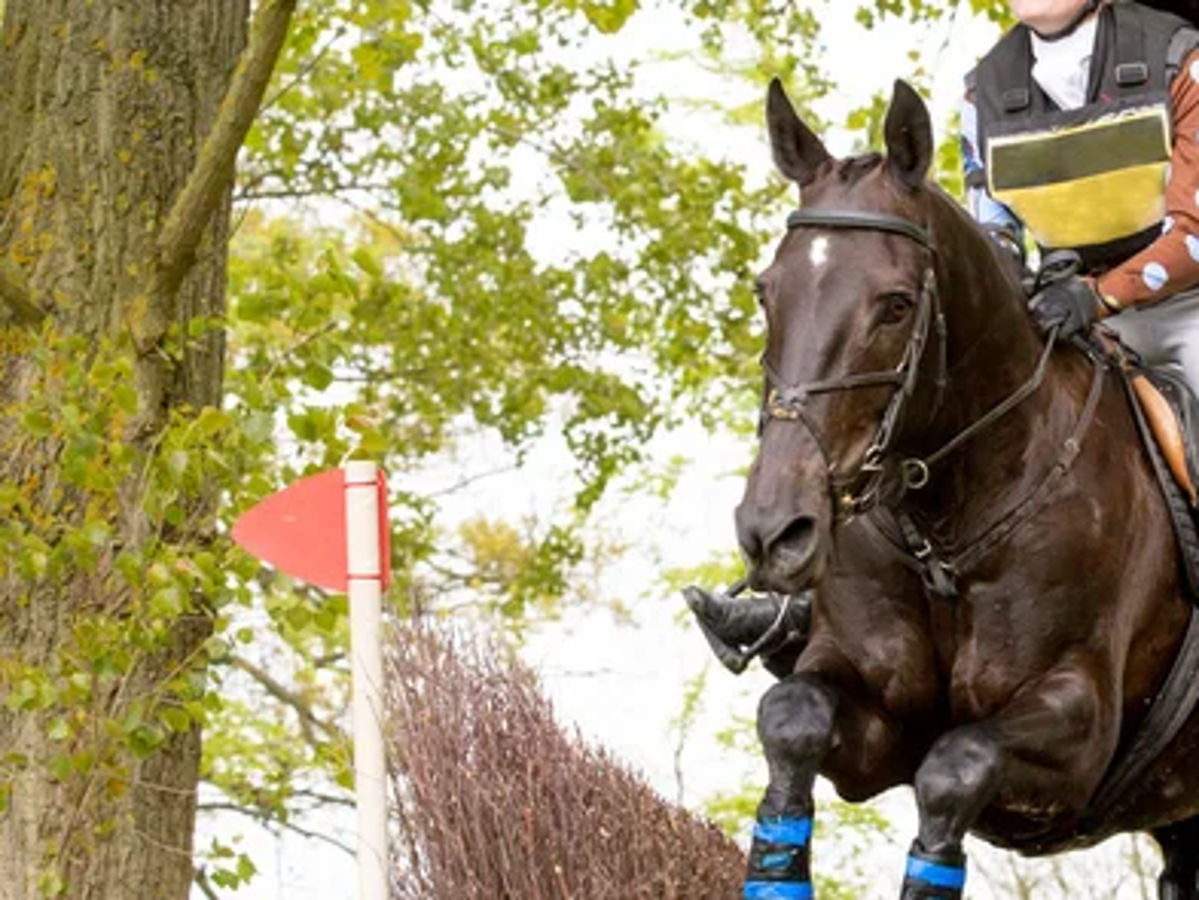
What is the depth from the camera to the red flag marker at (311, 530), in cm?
958.6
